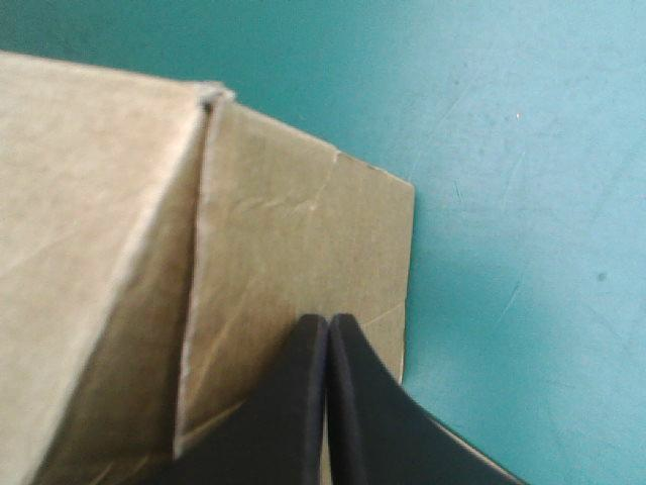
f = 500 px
How far back from the lens is the spot at pixel 248,425? Measure in meters. Roughly is fine.
0.07 metres, roughly.
In terms of distance to the camera, which is greater: the spot at pixel 450,395 or the spot at pixel 386,181?
I think the spot at pixel 450,395.
If you measured from the camera, would the spot at pixel 529,331 or the spot at pixel 197,57 be closer?
Pretty sure it's the spot at pixel 529,331.
what depth is the spot at pixel 549,459 at
Measure in meters. Roughly is fine.
It's about 0.24 metres away.
how far away is the spot at pixel 456,41 from the camera in this shot
Measure in meters. Roughly is fine.
About 0.26 metres from the camera.
Give an estimate of the distance between the spot at pixel 248,425 and the spot at pixel 386,181. Measure in meters. Roughly is fine.
About 0.14 metres, straight-line.
